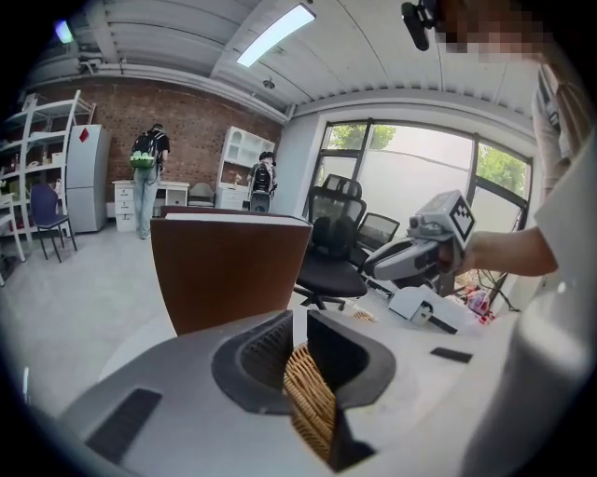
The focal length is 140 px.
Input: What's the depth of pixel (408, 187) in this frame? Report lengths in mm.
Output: 1707 mm.
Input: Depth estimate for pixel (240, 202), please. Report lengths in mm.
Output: 2405 mm.
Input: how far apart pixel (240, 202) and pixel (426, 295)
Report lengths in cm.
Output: 316.7 cm.
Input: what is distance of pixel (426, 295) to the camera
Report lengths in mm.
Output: 1305 mm.
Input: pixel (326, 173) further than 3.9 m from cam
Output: No.
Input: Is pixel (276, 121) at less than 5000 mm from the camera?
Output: Yes.
